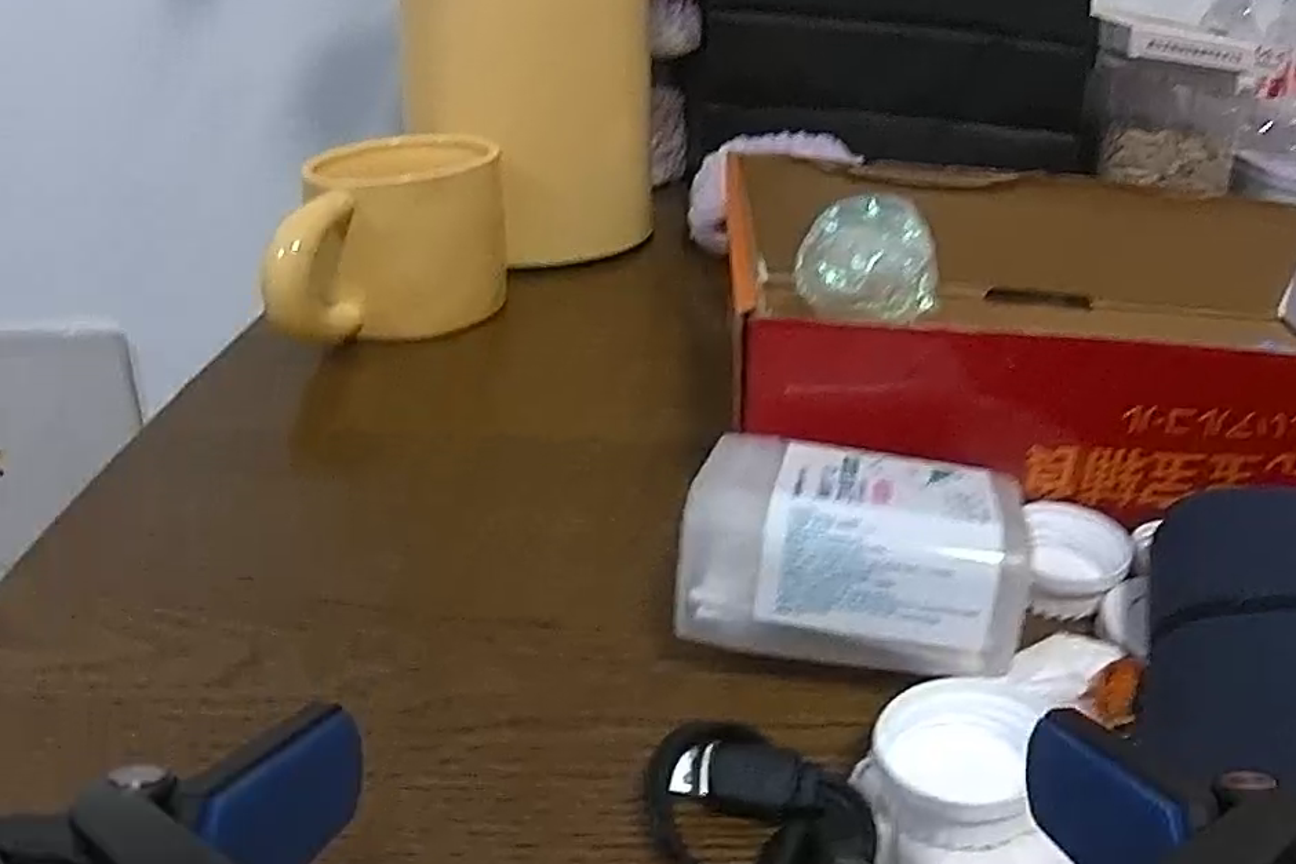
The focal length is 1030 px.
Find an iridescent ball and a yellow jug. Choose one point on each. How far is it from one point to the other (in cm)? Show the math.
Iridescent ball: pixel (869, 259), depth ≈ 41.3 cm
Yellow jug: pixel (531, 32), depth ≈ 46.9 cm
Difference in the image plane ≈ 20.0 cm
Depth difference = 46.9 - 41.3 = 5.6 cm
Distance = √(difference in the image plane² + depth difference²) = √(20.0² + 5.6²) = 20.8 cm
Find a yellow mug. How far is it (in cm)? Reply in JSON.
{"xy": [407, 239], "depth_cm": 42.1}
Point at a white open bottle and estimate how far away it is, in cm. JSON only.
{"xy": [972, 831], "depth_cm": 19.2}
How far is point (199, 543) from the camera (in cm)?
30.4
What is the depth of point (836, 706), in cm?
24.7
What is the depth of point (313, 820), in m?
0.119
